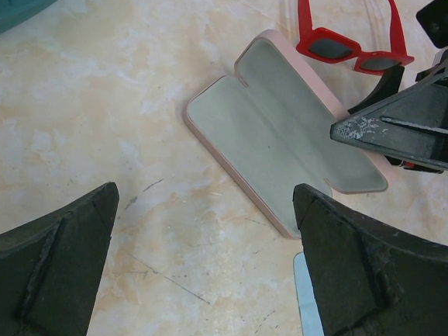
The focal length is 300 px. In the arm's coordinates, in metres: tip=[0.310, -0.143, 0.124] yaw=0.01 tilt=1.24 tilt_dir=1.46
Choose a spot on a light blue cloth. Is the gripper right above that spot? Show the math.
Light blue cloth: at (309, 313)
Spot straight below the gripper: (161, 219)
Gap right in the picture ≈ 0.140 m
Gap up in the picture ≈ -0.076 m
Picture right, in the arm's axes = (cos(yaw), sin(yaw)) = (cos(0.01), sin(0.01)) = (1.000, 0.010)
Picture up, in the arm's axes = (-sin(yaw), cos(yaw)) = (-0.010, 1.000)
Move = gap right × picture right + gap up × picture up = 0.140 × (1.000, 0.010) + (-0.076) × (-0.010, 1.000) = (0.141, -0.075) m
Target = tip + move = (0.310, -0.143) + (0.141, -0.075) = (0.451, -0.218) m
Distance to move = √(0.141² + (-0.075)²) = 0.160 m
Lined up (within 0.02 m)? 0.160 ≥ 0.02, so no
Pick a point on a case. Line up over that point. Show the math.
Case: at (263, 120)
Spot straight below the gripper: (161, 219)
Gap right in the picture ≈ 0.097 m
Gap up in the picture ≈ 0.102 m
Picture right, in the arm's axes = (cos(yaw), sin(yaw)) = (cos(0.01), sin(0.01)) = (1.000, 0.010)
Picture up, in the arm's axes = (-sin(yaw), cos(yaw)) = (-0.010, 1.000)
Move = gap right × picture right + gap up × picture up = 0.097 × (1.000, 0.010) + 0.102 × (-0.010, 1.000) = (0.096, 0.103) m
Target = tip + move = (0.310, -0.143) + (0.096, 0.103) = (0.406, -0.040) m
Distance to move = √(0.096² + 0.103²) = 0.141 m
Lined up before the move (within 0.02 m)? 0.141 ≥ 0.02, so no
